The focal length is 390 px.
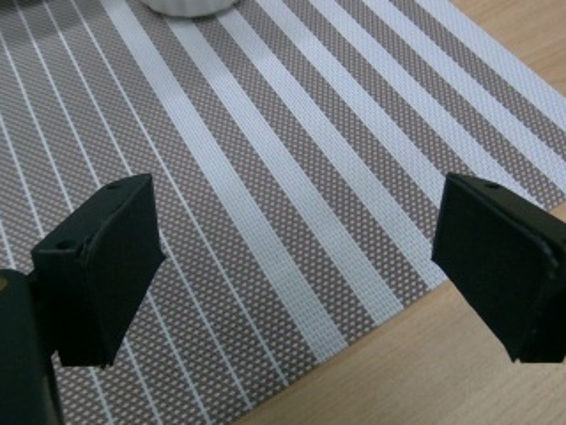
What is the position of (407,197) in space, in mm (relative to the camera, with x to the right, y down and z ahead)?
(48, -6, 148)

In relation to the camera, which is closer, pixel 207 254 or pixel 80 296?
pixel 80 296

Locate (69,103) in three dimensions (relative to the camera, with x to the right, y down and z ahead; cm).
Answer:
(-9.4, -4.8, 16.7)

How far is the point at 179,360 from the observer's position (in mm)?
123

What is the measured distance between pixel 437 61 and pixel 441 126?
38 millimetres

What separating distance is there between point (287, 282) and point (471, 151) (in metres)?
0.092

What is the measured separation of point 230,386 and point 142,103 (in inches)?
4.80

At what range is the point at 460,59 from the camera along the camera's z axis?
17.8 cm

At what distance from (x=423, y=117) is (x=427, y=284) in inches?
2.84

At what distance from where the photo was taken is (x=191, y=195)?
5.83 inches

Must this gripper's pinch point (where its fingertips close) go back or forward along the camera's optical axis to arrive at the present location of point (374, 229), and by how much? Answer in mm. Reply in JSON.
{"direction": "forward", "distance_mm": 35}

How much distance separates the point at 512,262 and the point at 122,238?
8.3 centimetres

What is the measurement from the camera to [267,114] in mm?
165

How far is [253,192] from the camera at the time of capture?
0.488 feet

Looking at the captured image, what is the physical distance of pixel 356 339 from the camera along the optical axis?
126mm

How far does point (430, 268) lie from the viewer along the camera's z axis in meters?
0.136

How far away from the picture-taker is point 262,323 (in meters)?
0.128

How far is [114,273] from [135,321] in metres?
0.056

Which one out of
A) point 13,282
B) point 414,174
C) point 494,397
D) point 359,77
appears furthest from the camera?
point 359,77

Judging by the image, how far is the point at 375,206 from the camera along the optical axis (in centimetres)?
14.6

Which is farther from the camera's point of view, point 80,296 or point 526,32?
point 526,32

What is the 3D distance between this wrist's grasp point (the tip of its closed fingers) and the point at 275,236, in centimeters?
3.6

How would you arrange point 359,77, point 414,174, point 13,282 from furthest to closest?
1. point 359,77
2. point 414,174
3. point 13,282

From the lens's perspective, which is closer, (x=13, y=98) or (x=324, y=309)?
(x=324, y=309)

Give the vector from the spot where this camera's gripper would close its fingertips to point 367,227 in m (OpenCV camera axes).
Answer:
(0.029, 0.010, 0.035)

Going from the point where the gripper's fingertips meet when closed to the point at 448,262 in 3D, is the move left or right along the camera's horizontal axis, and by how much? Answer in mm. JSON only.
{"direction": "right", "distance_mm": 41}

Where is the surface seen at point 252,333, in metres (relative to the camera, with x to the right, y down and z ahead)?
(-0.010, 0.040, 0.127)
